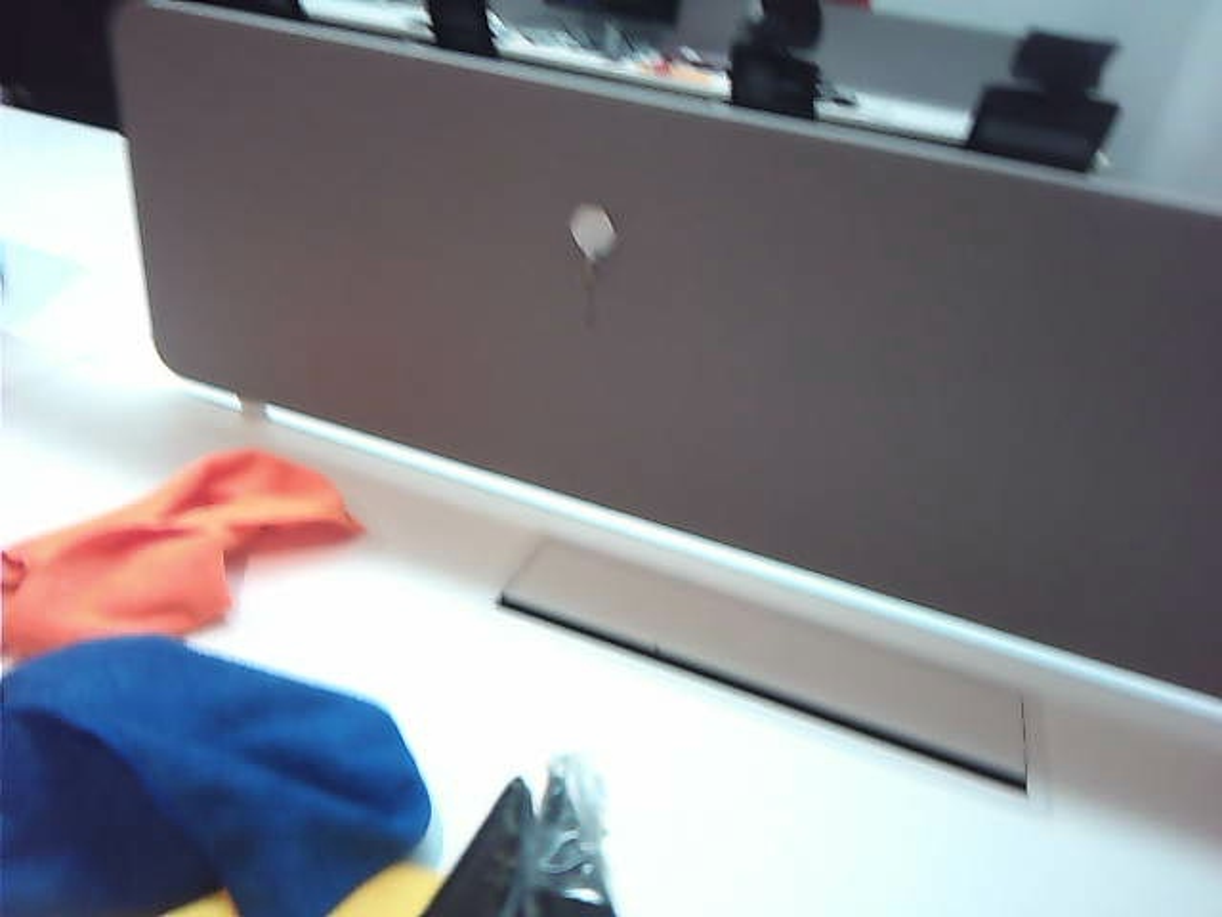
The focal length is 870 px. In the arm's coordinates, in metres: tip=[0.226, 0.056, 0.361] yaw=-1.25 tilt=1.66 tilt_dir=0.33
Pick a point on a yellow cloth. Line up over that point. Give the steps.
Yellow cloth: pixel (401, 889)
Going straight down, the gripper lands: below the image
Error right in the image ≈ -0.058 m
Error up in the image ≈ 0.205 m
Image right, in the arm's axes = (cos(yaw), sin(yaw)) = (cos(-1.25), sin(-1.25)) = (0.315, -0.949)
Image up, in the arm's axes = (-sin(yaw), cos(yaw)) = (0.949, 0.315)
Move = error right × image right + error up × image up = -0.058 × (0.315, -0.949) + 0.205 × (0.949, 0.315) = (0.176, 0.120) m
New position = tip + move = (0.226, 0.056) + (0.176, 0.120) = (0.402, 0.176) m
Length of the move = √(0.176² + 0.120²) = 0.213 m
Already lined up (within 0.02 m)? 0.213 ≥ 0.02, so no
